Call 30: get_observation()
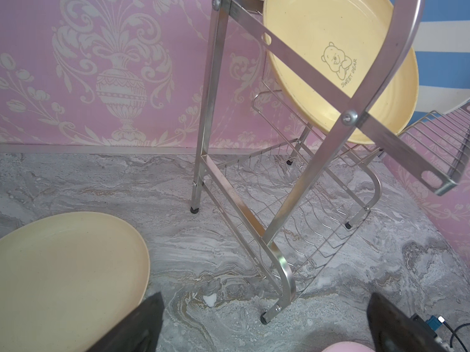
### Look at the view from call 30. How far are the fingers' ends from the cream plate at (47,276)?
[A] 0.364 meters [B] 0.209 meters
A

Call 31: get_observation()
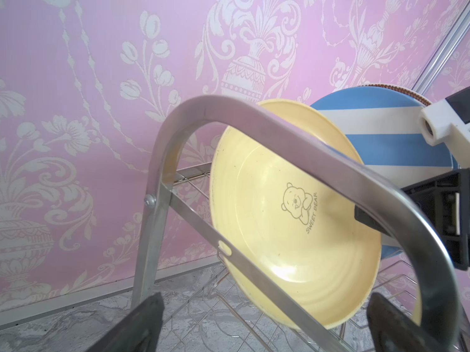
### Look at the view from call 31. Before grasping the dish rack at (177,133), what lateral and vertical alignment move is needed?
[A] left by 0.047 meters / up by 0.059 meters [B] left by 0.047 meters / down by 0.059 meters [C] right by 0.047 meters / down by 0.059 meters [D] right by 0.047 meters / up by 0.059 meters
A

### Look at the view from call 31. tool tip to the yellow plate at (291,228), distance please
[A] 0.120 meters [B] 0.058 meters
A

